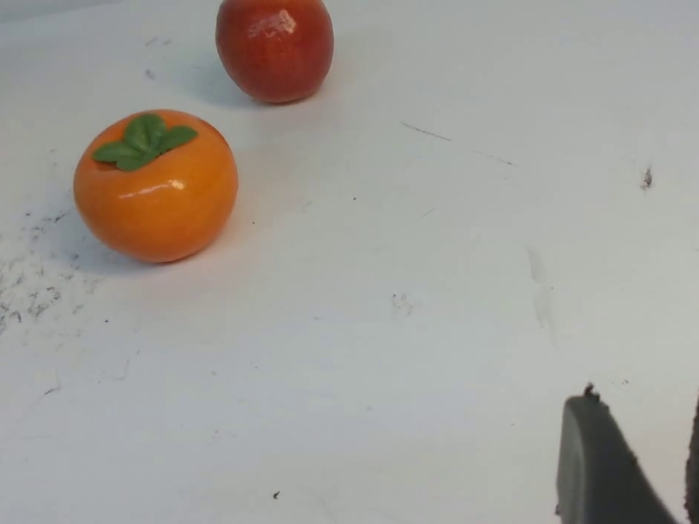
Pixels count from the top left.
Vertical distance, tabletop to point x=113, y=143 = 6 centimeters
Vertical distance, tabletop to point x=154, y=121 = 6 centimeters
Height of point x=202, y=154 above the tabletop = 5 centimeters
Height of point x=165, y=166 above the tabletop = 6 centimeters
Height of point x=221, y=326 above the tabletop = 0 centimeters
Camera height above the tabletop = 22 centimeters
